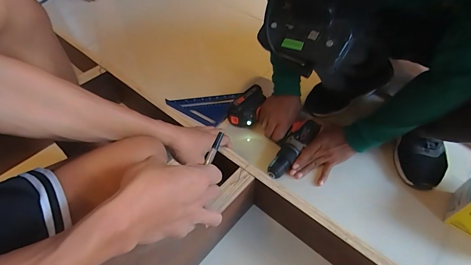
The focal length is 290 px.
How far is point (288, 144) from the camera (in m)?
0.69
